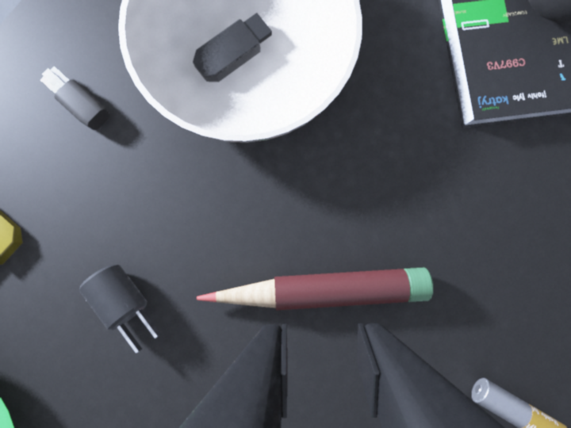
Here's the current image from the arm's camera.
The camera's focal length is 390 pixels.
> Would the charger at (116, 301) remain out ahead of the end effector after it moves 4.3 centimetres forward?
Yes.
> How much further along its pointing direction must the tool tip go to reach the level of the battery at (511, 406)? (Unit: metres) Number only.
0.067
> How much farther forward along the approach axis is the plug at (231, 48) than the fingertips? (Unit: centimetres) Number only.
13.9
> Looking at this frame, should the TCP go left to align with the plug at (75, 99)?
Yes.
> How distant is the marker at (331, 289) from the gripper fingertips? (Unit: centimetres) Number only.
8.8
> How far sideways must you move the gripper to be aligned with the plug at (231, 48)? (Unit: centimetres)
4.6 left
